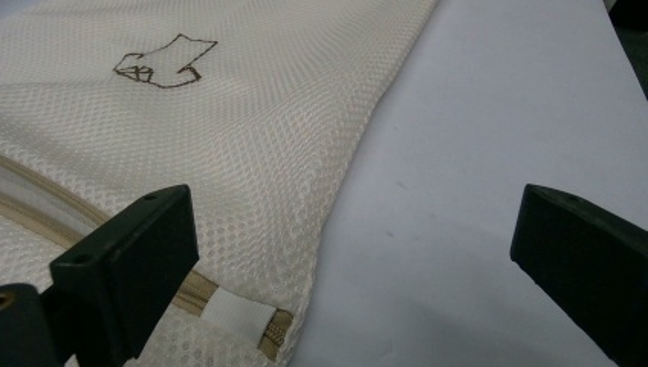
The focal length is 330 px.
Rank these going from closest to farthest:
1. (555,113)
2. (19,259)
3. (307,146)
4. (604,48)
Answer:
(19,259) → (307,146) → (555,113) → (604,48)

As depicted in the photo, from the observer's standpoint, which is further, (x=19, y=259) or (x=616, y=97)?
(x=616, y=97)

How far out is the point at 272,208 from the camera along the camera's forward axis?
0.430 feet

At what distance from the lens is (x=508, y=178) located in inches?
5.99

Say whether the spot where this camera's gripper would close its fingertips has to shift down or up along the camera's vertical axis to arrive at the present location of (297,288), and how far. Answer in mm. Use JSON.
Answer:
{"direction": "down", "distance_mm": 28}

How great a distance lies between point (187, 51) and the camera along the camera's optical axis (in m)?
0.219

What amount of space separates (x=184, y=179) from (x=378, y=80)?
109 mm

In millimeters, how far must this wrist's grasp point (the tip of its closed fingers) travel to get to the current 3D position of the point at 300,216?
19

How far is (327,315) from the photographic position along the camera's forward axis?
0.115m

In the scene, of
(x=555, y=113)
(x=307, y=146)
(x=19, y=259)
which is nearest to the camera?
(x=19, y=259)

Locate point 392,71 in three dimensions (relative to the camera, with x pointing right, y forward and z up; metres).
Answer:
(0.039, 0.187, 0.063)

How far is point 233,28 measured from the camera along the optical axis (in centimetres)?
23.7

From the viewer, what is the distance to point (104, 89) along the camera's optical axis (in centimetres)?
17.9

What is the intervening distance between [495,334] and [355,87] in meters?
0.123

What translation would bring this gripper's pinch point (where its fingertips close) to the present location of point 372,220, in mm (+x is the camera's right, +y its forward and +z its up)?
(11, 26, -9)

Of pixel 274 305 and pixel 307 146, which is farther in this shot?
pixel 307 146

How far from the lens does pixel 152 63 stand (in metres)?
0.209

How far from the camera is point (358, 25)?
224 mm

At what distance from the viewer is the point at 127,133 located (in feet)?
0.533

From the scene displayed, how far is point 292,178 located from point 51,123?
12.6 centimetres

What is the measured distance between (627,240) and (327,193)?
0.293ft

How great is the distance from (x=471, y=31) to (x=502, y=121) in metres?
0.097

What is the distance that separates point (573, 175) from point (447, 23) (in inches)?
5.79

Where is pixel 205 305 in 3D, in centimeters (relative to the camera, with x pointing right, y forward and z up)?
(-3.9, 10.8, -4.0)

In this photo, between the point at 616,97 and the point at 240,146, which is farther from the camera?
the point at 616,97

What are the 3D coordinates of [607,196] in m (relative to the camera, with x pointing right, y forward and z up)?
(0.125, 0.145, -0.006)

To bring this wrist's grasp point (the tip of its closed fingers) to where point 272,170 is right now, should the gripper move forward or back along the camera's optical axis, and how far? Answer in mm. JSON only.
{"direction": "forward", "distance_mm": 31}
